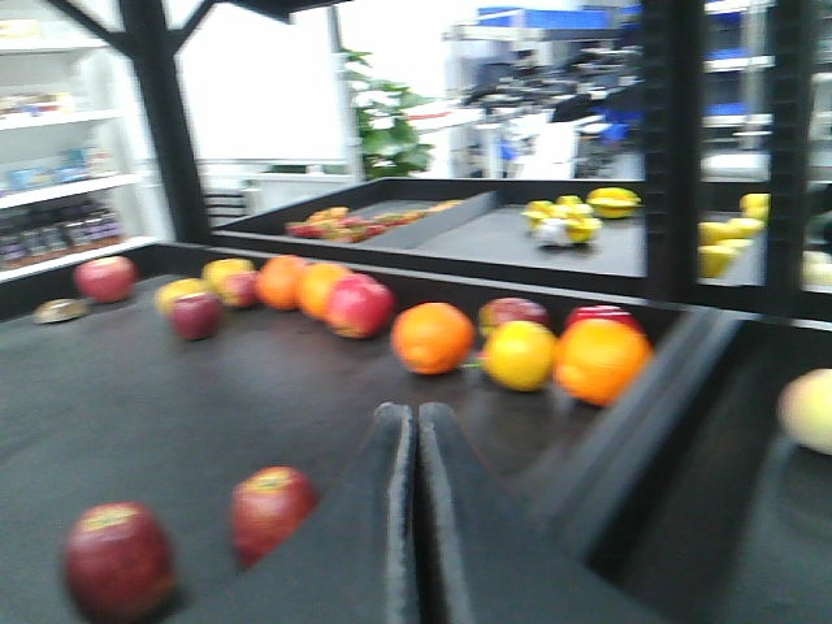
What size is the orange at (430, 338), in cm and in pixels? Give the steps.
Physical size ~ 10.6 cm
Edges: (391, 338), (473, 338)
Apparent size = 473 - 391 = 82 px
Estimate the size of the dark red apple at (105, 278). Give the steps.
Physical size ~ 8.3 cm
Edges: (105, 258), (105, 302)
Apparent size = 302 - 258 = 44 px
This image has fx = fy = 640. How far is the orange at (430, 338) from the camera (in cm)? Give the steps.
Depth = focal length * physical size / apparent size = 640 * 10.6 / 82 = 82.7 cm
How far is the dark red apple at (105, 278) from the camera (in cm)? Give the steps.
Depth = focal length * physical size / apparent size = 640 * 8.3 / 44 = 120.7 cm
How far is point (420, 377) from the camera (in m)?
0.827
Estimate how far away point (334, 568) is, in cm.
6.7
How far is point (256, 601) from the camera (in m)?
0.061
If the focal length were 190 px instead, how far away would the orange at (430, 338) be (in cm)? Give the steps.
Depth = focal length * physical size / apparent size = 190 * 10.6 / 82 = 24.6 cm
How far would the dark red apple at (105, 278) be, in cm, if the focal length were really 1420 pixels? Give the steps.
Depth = focal length * physical size / apparent size = 1420 * 8.3 / 44 = 267.9 cm
